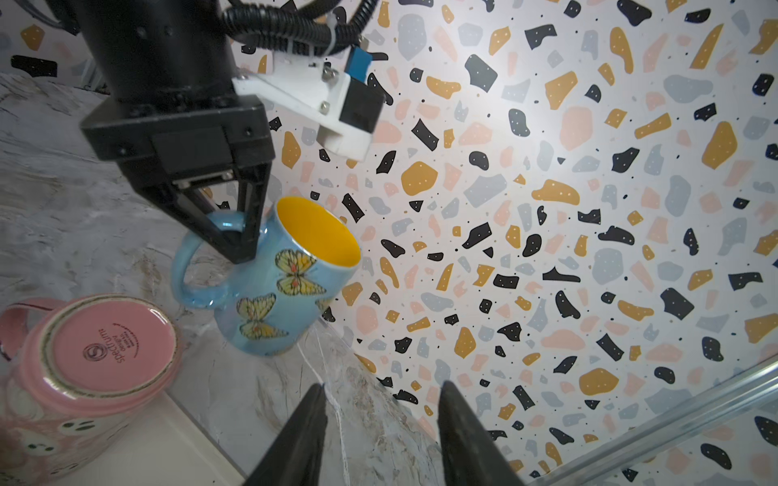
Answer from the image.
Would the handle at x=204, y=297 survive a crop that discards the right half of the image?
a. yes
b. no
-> a. yes
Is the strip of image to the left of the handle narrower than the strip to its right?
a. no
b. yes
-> b. yes
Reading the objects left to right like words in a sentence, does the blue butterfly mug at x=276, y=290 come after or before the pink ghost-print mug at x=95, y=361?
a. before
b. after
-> b. after
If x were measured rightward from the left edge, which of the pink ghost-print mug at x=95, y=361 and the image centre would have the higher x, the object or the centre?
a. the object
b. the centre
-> b. the centre
